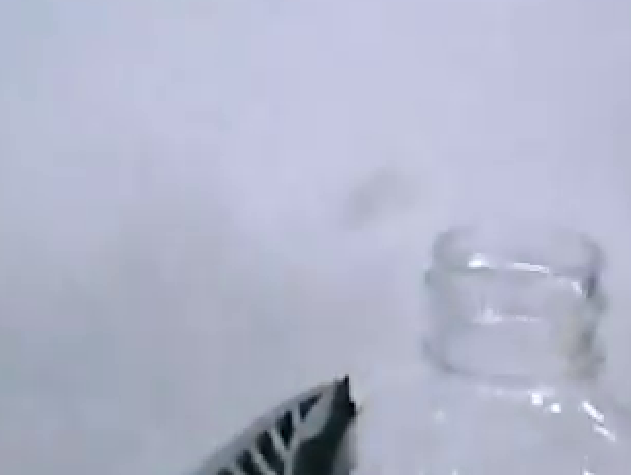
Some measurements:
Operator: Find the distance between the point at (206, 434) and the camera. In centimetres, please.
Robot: Approximately 20.6 centimetres.
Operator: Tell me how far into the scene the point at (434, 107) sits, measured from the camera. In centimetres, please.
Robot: Estimated at 25.4 centimetres.
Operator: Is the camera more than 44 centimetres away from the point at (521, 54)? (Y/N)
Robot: N
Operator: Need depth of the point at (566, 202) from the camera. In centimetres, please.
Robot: 24.0 centimetres or so.
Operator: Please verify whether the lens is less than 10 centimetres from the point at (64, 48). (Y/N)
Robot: N
